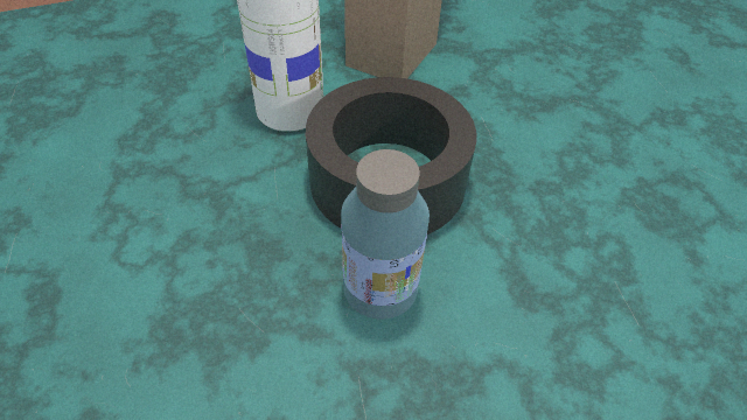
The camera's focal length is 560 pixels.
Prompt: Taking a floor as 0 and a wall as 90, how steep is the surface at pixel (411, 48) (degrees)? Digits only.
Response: 90

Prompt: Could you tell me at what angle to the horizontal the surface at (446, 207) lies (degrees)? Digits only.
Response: 90

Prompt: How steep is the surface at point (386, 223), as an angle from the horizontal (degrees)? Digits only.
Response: 64

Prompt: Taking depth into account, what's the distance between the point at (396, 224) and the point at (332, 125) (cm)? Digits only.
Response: 12

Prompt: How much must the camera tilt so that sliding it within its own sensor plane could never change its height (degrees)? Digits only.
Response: 41

